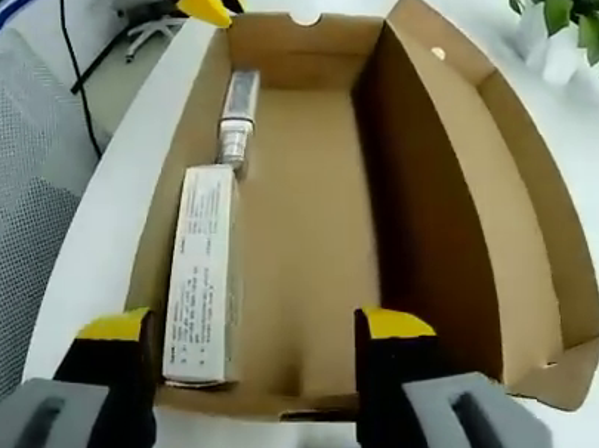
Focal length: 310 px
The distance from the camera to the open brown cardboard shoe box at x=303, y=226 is 22.4 centimetres.
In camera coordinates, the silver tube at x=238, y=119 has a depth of 23.8 centimetres.
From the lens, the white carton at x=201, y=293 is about 13.3 centimetres away.
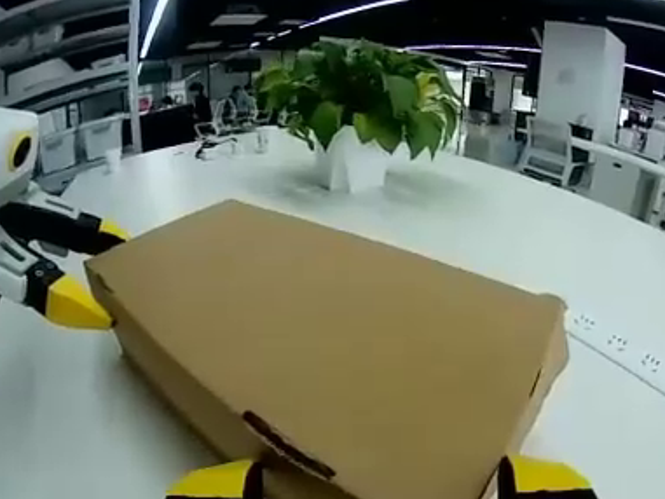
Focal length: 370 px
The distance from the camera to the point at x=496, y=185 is 78.2 centimetres.
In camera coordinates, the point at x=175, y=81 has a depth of 582.8 centimetres.
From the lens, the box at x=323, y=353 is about 14.0 centimetres away.
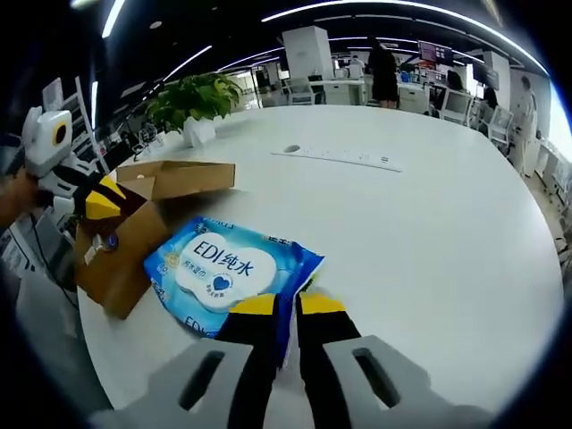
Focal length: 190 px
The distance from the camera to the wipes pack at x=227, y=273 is 15.2 centimetres.
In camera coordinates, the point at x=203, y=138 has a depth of 65.3 centimetres.
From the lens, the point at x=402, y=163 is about 31.2 centimetres away.
